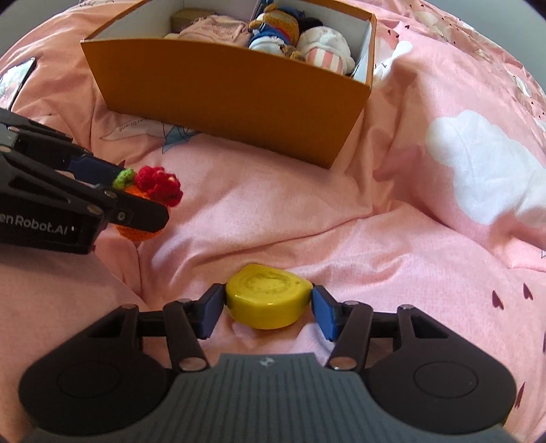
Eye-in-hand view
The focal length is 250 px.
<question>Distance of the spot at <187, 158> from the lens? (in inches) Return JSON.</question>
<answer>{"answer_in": 9.6}</answer>
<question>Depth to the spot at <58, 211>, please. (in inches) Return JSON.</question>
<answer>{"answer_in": 2.5}</answer>
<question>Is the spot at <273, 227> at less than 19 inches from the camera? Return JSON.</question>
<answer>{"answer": true}</answer>
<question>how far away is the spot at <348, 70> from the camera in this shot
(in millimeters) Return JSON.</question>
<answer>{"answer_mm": 274}</answer>
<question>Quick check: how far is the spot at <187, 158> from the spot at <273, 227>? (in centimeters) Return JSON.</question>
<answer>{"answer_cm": 11.6}</answer>
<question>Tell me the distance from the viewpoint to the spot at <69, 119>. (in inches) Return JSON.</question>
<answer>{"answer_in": 8.1}</answer>
